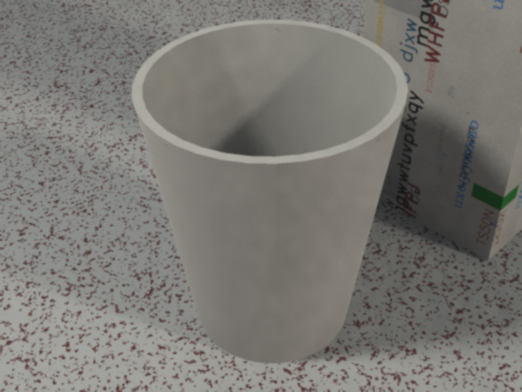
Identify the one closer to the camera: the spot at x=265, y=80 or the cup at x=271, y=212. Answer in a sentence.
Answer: The nearer one is the cup at x=271, y=212.
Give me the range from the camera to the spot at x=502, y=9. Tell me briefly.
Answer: Somewhere near 23.6 centimetres.
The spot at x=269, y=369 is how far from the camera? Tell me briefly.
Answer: Maybe 25.5 centimetres.
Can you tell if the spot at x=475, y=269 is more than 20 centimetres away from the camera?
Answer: yes
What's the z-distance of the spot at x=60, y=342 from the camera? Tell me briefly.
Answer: 26.6 centimetres, roughly.
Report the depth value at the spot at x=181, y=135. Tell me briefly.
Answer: Roughly 24.8 centimetres.
